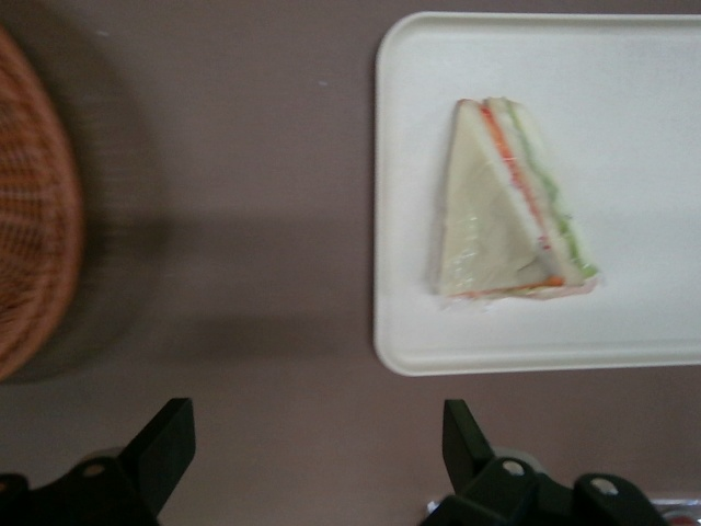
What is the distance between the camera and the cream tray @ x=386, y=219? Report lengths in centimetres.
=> 32.0 centimetres
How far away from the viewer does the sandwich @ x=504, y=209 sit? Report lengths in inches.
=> 11.6 inches
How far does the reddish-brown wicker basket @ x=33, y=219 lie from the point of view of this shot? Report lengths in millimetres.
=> 292 millimetres
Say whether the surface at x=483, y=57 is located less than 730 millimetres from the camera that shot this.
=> yes
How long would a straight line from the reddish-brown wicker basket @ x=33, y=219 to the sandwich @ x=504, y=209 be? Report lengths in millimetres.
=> 326 millimetres
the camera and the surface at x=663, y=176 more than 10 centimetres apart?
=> yes
